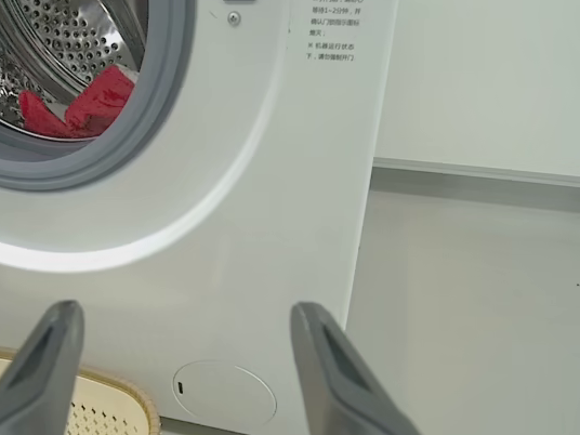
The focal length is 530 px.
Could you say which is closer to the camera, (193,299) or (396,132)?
(193,299)

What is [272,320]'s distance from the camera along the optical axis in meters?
0.47

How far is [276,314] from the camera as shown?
1.514ft

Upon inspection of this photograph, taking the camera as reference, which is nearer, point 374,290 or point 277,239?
point 277,239

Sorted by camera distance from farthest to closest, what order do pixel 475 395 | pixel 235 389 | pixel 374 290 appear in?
pixel 374 290
pixel 475 395
pixel 235 389

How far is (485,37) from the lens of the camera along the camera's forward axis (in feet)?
3.05

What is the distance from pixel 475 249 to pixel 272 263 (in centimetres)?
61.5

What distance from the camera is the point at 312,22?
1.149 feet

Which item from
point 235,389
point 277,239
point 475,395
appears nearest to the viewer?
point 277,239

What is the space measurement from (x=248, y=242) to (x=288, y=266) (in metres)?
0.04

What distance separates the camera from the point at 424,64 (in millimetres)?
956

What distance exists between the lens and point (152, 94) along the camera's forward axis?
0.39 meters

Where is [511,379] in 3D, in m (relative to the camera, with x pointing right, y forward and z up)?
(0.269, 0.699, -0.201)

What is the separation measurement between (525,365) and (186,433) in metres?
0.44

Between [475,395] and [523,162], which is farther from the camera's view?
[523,162]

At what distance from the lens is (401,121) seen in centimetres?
100.5

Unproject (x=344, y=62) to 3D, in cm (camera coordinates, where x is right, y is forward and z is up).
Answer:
(3.0, 36.0, 9.4)

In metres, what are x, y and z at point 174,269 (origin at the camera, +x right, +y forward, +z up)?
(-0.098, 0.447, -0.043)

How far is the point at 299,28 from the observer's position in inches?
13.86

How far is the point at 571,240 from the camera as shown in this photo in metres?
1.00

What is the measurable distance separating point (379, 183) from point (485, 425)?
622 millimetres

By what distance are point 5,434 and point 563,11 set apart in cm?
98.9

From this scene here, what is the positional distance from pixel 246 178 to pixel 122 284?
0.16 meters
